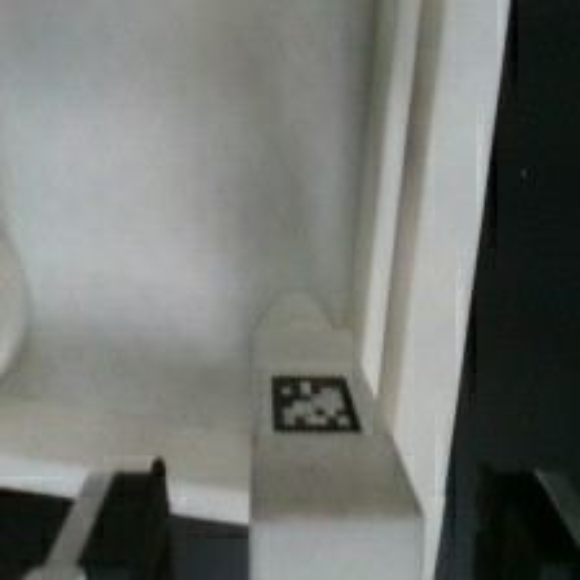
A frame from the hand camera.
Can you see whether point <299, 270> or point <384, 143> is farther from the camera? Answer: point <299, 270>
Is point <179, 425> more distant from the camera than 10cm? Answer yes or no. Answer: yes
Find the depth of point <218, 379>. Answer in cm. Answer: 16
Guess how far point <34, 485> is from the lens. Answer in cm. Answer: 13
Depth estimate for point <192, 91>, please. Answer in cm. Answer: 14
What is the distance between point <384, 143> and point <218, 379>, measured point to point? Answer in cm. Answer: 8
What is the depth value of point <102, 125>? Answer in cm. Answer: 14
